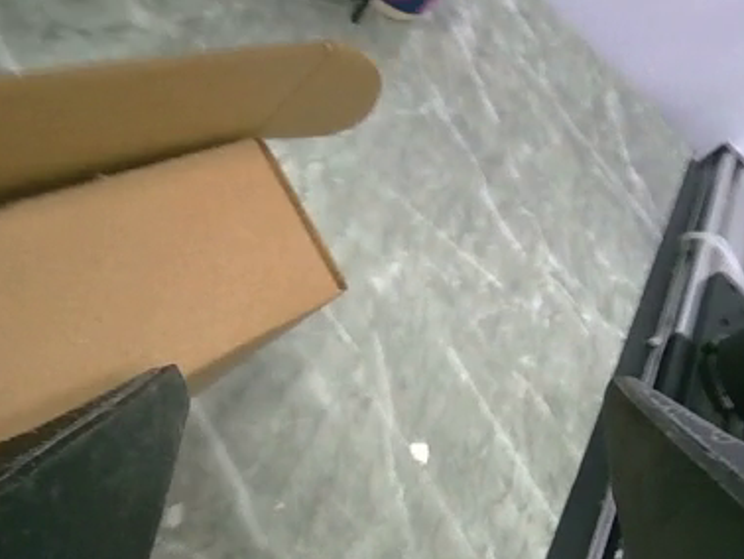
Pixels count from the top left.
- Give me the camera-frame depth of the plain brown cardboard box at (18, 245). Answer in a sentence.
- The camera sees the plain brown cardboard box at (18, 245) at a depth of 6.3 inches.
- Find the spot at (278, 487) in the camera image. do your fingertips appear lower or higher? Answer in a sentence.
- In the camera image, the fingertips appear higher than the spot at (278, 487).
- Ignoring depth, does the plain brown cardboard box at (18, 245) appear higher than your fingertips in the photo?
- Yep.
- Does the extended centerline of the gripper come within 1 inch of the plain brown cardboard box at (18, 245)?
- nope
